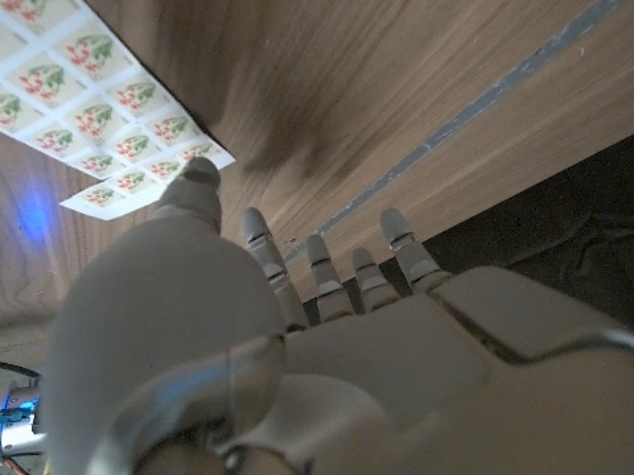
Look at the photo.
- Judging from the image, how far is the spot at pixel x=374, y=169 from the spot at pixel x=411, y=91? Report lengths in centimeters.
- I'd say 8.0 centimeters.
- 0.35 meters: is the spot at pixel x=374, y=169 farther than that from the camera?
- No.
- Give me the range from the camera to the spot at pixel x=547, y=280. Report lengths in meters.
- Roughly 0.427 meters.
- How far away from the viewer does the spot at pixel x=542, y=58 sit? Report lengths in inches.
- The camera is 7.9 inches from the spot at pixel x=542, y=58.
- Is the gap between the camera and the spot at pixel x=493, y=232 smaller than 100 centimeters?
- Yes.
